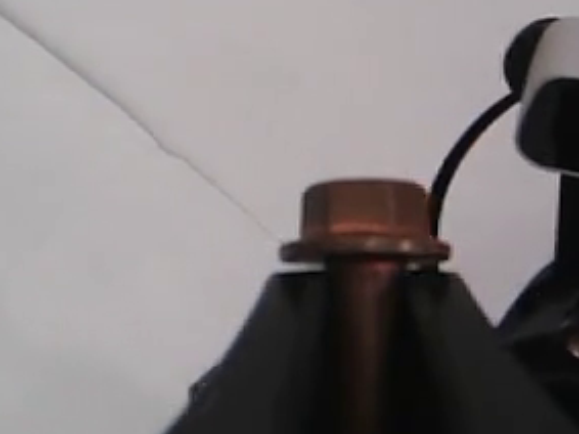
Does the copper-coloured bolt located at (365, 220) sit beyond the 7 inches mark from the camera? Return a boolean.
false
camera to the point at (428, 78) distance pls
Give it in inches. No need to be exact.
25 inches
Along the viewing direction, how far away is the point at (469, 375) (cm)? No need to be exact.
9 centimeters
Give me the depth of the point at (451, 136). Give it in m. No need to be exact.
0.66 meters
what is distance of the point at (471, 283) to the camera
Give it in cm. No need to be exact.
71 centimeters
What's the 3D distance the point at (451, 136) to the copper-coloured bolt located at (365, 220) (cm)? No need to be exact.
56 centimeters
